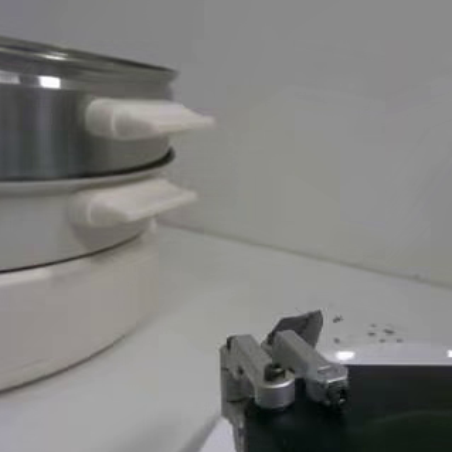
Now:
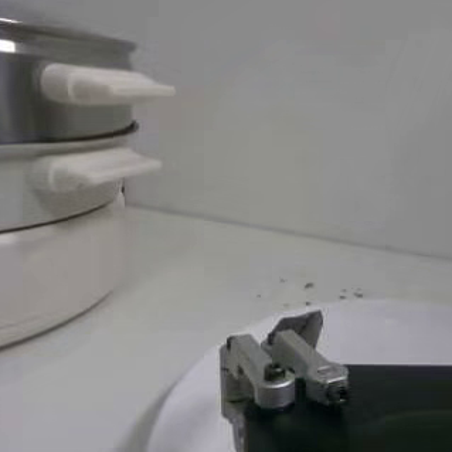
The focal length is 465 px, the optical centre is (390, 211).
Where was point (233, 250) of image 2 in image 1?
[260, 276]
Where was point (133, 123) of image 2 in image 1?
[170, 152]
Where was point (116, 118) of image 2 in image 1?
[154, 149]
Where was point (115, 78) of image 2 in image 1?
[157, 112]
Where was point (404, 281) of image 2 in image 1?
[434, 317]
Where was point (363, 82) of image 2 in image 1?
[399, 110]
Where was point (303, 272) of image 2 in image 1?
[331, 304]
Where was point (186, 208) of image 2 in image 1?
[215, 229]
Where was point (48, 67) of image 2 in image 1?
[93, 102]
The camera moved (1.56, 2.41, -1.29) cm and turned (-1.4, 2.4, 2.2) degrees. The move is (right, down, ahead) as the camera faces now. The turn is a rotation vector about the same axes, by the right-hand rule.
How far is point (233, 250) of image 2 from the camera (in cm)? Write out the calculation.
In image 1: (260, 276)
Lens distortion: small
Corrected for the turn = (260, 276) rotated by (1.4, -2.4, -2.2) degrees = (242, 271)
Disparity in y = 271 - 250 = 21 px
Pixels from centre = 271 - 211 = 60 px
Depth = (focal length * move down - pixels from centre * move ahead) / disparity = (465 * 2.41 - 60 * (-1.29)) / 21 = (1120.65 - (-77.4)) / 21 = 1198.05 / 21 = 57.0 cm
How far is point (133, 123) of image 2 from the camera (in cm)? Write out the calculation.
In image 1: (170, 152)
Lens distortion: small
Corrected for the turn = (170, 152) rotated by (1.4, -2.4, -2.2) degrees = (143, 148)
Disparity in y = 148 - 123 = 25 px
Pixels from centre = 148 - 211 = -63 px
Depth = (focal length * move down - pixels from centre * move ahead) / disparity = (465 * 2.41 - (-63) * (-1.29)) / 25 = (1120.65 - 81.27) / 25 = 1039.38 / 25 = 41.6 cm
